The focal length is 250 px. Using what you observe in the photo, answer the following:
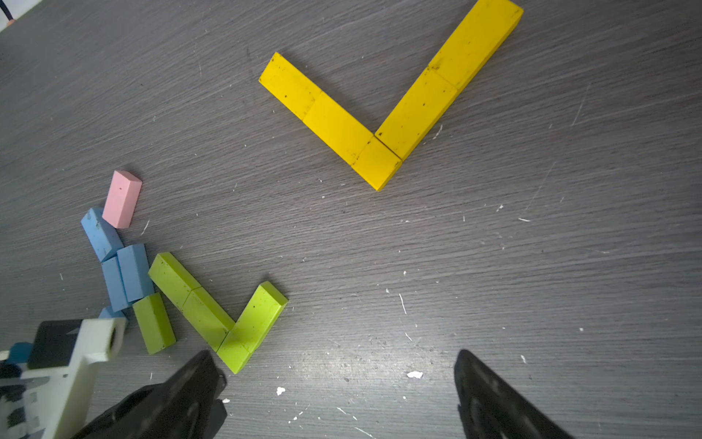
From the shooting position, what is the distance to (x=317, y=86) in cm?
21.6

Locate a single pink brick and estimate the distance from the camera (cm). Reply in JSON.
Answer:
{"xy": [123, 199], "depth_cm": 30.0}

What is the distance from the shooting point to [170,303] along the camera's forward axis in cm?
30.0

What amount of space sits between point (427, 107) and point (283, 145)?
13.6 cm

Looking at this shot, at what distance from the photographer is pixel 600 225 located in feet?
0.548

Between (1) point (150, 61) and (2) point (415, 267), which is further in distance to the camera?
(1) point (150, 61)

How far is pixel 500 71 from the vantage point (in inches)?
7.25

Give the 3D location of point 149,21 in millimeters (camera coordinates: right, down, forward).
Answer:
(-232, -228, 299)

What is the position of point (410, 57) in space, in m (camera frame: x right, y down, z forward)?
(0.058, -0.127, 0.204)

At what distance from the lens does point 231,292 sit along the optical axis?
270 millimetres

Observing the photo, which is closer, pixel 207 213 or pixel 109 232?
pixel 207 213

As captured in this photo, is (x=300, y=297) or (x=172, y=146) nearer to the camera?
(x=300, y=297)

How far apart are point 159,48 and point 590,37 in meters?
0.415

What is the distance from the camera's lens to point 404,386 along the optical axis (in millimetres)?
212

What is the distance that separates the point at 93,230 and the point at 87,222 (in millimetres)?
15

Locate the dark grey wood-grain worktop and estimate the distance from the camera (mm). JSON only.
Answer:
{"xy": [532, 266], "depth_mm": 180}

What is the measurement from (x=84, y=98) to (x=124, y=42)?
4.01 inches

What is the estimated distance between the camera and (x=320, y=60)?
0.752ft

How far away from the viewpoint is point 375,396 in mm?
221
